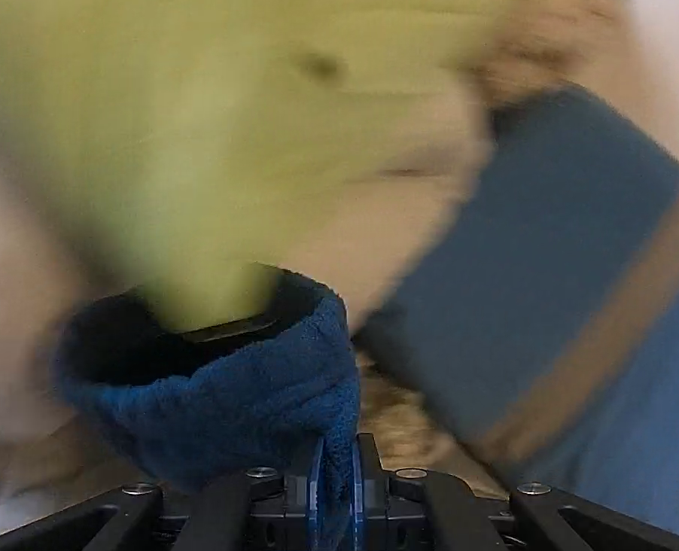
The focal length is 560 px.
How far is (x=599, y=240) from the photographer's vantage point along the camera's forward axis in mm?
430

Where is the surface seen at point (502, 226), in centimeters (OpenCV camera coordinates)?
(13.4, -4.2, 44.5)

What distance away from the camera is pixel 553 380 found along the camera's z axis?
432 mm

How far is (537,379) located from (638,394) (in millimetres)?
92

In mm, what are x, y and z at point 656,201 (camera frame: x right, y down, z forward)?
(276, -70, 428)

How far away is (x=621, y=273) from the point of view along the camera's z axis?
42.4cm

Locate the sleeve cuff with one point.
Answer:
(217, 397)

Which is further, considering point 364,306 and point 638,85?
point 638,85

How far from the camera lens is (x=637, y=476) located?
410mm

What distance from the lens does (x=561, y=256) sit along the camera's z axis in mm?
434

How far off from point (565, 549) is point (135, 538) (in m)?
0.07

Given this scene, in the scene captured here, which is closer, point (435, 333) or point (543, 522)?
point (543, 522)

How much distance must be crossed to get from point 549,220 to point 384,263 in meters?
0.15

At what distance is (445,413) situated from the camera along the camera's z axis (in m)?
0.47

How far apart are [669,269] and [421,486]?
0.42 m

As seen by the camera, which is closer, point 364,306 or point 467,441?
point 364,306

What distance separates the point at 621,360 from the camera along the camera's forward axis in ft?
1.37

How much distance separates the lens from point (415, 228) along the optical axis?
41.8cm
